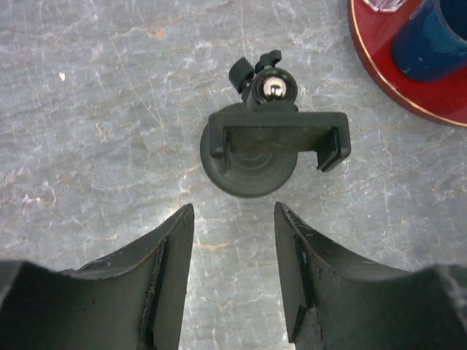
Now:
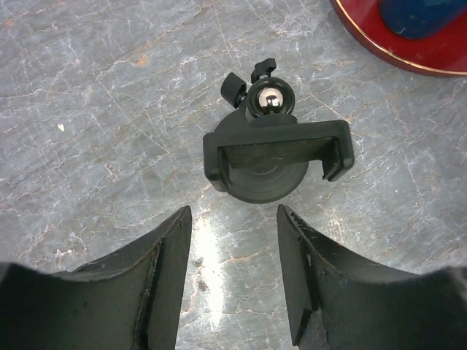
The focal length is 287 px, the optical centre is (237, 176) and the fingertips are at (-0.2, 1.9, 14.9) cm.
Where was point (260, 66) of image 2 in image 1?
[266, 57]
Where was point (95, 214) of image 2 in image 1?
[74, 168]
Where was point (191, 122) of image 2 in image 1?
[191, 104]
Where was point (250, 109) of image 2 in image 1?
[254, 95]
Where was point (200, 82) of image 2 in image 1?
[210, 68]
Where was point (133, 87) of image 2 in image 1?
[144, 56]
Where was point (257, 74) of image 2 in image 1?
[262, 64]
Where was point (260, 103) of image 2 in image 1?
[264, 90]
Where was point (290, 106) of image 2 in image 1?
[292, 99]
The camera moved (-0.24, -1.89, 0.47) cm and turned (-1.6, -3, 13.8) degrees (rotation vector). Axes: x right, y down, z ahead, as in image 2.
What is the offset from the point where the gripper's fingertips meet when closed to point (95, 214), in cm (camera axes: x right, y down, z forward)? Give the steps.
In image 1: (74, 168)
Lens distortion: small
Corrected for the turn = (74, 168) rotated by (1.6, 3, -13.8) degrees = (95, 197)
Disparity in y = 197 − 214 = -17 px
Pixels from centre = 197 − 176 = 21 px
Depth = (focal length × move down − pixels from centre × move ahead) ÷ disparity = (287 × (-1.89) − 21 × 0.47) ÷ (-17) = (-542.43 − 9.87) ÷ (-17) = -552.3 ÷ (-17) = 32.5 cm
Right of the camera ≈ -16.3 cm
Down from the camera ≈ 4.3 cm
Offset = (right, down, depth) − fingertips = (-16.3, 4.3, 32.5) − (-0.2, 1.9, 14.9) = (-16.1, 2.4, 17.6) cm
Would the fingertips close on that exact spot? no
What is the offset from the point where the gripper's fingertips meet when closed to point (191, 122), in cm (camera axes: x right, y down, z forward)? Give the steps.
In image 1: (191, 104)
Lens distortion: small
Corrected for the turn = (191, 104) rotated by (1.6, 3, -13.8) degrees = (189, 107)
Disparity in y = 107 − 122 = -15 px
Pixels from centre = 107 − 176 = -69 px
Depth = (focal length × move down − pixels from centre × move ahead) ÷ disparity = (287 × (-1.89) − (-69) × 0.47) ÷ (-15) = (-542.43 − (-32.43)) ÷ (-15) = -510 ÷ (-15) = 34.0 cm
Right of the camera = (x − centre x) × depth ÷ focal length = (191 − 237) × 34.0 ÷ 287 = -5.4 cm
Down from the camera = (y − centre y) × depth ÷ focal length = (122 − 176) × 34.0 ÷ 287 = -6.4 cm
Offset = (right, down, depth) − fingertips = (-5.4, -6.4, 34.0) − (-0.2, 1.9, 14.9) = (-5.2, -8.3, 19.1) cm
Would the fingertips close on that exact spot? no
